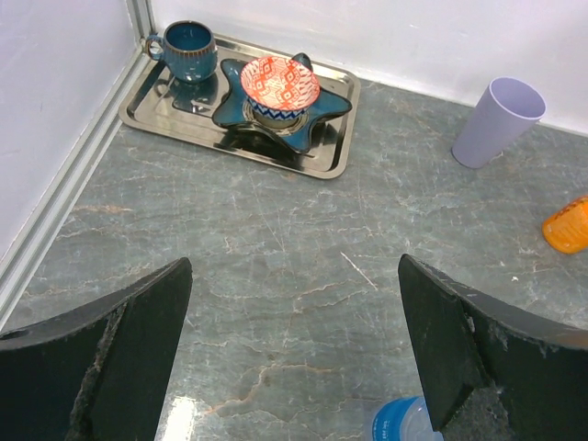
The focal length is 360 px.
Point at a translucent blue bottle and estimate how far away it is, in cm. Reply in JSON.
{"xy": [402, 420], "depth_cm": 29.1}
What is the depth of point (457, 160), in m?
0.60
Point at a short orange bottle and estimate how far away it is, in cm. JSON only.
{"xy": [566, 227], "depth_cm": 51.4}
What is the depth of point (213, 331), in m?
0.40
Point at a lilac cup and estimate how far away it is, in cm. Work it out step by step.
Pixel: (476, 146)
Edge pixels: (477, 106), (512, 141)
Apparent span = √((512 - 477)² + (141 - 106)²) = 49 px
Real span ≈ 7.3 cm
Depth = focal length × real span / apparent span = 360 × 7.3 / 49 = 53.6 cm
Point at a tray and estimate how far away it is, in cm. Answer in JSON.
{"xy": [163, 106], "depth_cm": 56.0}
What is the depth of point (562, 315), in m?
0.49
